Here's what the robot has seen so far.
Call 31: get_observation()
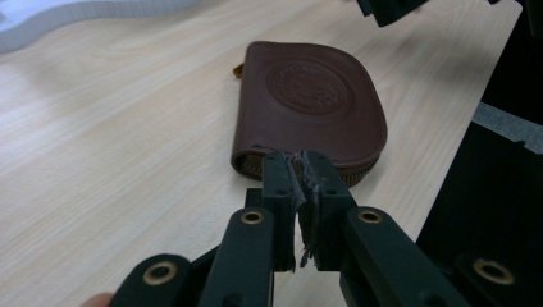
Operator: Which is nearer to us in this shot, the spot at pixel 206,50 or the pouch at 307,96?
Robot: The pouch at 307,96
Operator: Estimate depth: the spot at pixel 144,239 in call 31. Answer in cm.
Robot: 13.1 centimetres
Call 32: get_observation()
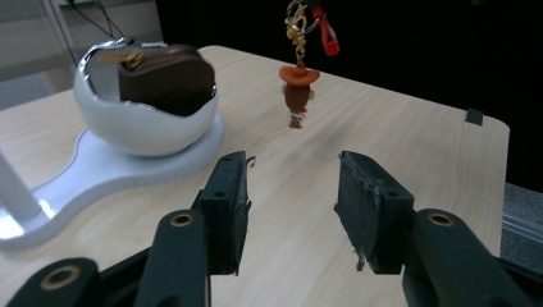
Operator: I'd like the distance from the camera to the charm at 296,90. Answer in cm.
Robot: 28.3 centimetres
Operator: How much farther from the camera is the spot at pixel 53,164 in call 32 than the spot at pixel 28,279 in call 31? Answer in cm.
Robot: 18.7 centimetres
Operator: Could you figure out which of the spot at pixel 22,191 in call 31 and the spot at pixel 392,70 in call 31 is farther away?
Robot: The spot at pixel 392,70 in call 31
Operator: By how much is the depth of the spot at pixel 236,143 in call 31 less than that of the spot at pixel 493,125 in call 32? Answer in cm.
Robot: 23.4 centimetres
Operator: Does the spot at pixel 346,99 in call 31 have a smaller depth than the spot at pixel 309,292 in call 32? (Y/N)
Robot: Y
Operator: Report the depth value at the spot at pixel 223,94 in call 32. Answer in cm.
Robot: 44.8 centimetres
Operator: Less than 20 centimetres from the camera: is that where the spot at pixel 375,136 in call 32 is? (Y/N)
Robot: N
